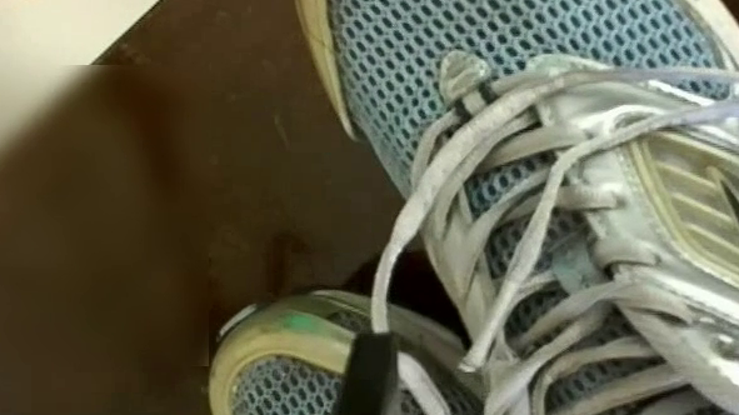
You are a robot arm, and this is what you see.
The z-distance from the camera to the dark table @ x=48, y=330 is 41cm.
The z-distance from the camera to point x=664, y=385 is 19cm.
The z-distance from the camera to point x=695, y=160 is 22cm.
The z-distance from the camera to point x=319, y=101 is 33cm.
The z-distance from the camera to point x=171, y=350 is 38cm.
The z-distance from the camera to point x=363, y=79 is 26cm.
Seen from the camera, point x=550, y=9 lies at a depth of 23cm.
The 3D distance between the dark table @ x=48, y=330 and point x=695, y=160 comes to 30cm.
